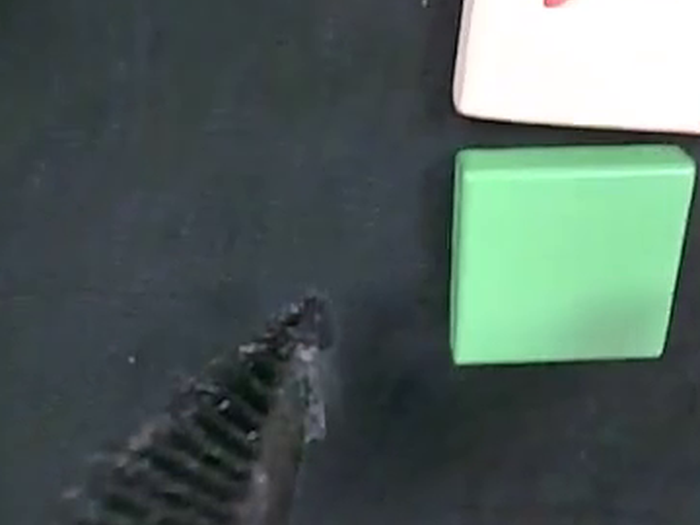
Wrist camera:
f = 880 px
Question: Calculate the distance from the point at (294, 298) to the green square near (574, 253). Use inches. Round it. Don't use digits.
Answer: Two inches.

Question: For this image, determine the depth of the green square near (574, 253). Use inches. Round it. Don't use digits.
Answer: Six inches.

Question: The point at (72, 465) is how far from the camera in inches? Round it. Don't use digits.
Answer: Seven inches.

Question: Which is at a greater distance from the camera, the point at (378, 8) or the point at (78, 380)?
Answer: The point at (78, 380).

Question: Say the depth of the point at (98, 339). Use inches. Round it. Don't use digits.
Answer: Six inches.

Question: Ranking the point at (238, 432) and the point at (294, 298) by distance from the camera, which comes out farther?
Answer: The point at (294, 298).

